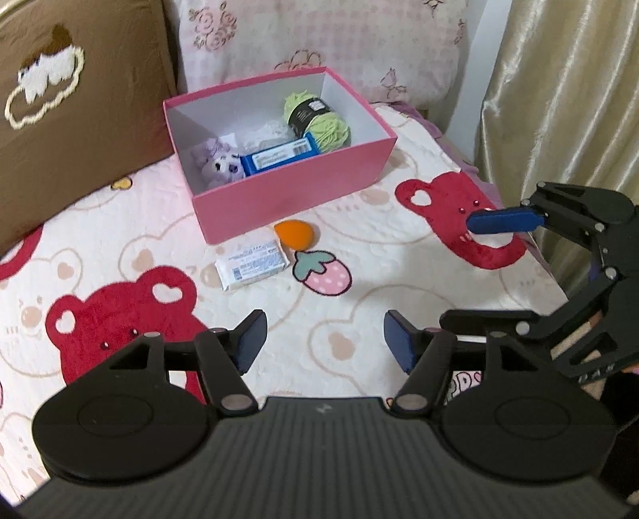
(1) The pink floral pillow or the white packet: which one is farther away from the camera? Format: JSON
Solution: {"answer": "pink floral pillow"}
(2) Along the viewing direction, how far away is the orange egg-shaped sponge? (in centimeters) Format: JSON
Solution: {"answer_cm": 37}
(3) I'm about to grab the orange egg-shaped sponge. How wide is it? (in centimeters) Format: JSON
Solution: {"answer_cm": 5}
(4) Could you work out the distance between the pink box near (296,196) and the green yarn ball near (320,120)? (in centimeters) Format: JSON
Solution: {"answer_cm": 14}
